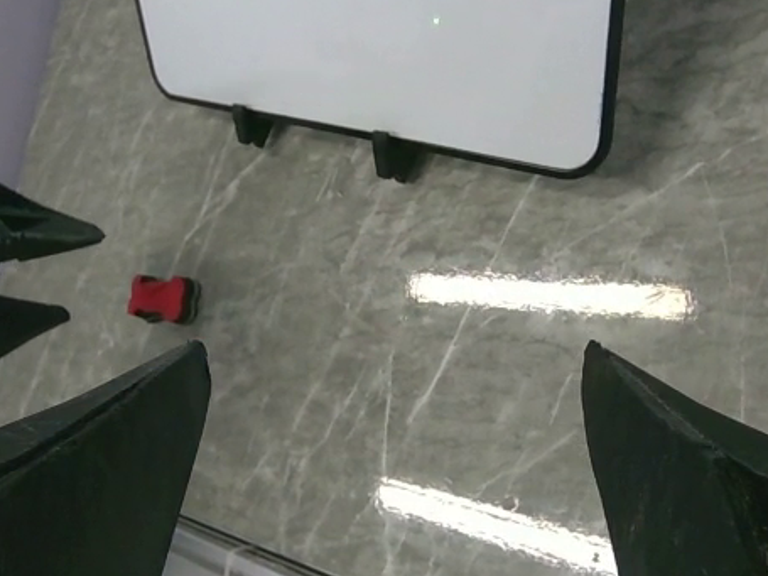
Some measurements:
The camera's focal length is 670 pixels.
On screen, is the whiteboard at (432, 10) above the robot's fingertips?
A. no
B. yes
B
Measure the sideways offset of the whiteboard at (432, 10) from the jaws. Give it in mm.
Right: 13 millimeters
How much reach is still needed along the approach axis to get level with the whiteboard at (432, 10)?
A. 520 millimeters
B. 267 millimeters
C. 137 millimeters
B
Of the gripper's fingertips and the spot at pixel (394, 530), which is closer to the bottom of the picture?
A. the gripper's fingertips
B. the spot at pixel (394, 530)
B
